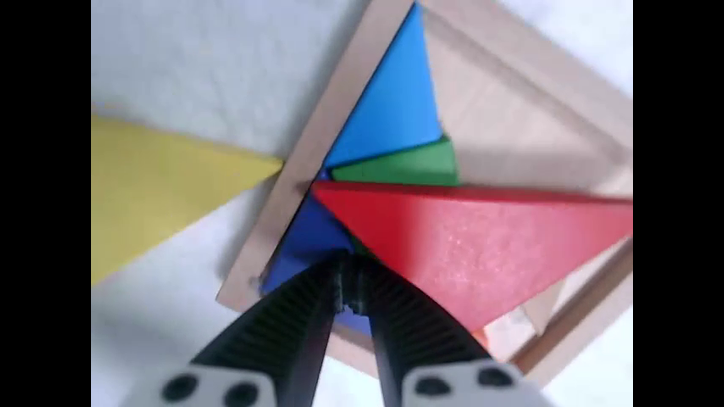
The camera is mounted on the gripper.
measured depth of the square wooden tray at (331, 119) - 10 centimeters
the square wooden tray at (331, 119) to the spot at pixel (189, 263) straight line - 7 centimeters
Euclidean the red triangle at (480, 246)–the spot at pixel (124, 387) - 16 centimeters
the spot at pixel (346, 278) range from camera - 12 centimeters
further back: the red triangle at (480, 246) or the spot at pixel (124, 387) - the spot at pixel (124, 387)
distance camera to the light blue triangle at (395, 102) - 10 centimeters
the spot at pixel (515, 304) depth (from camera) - 11 centimeters
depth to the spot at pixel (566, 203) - 10 centimeters
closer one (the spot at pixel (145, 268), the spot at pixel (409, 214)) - the spot at pixel (409, 214)
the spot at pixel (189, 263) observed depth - 13 centimeters
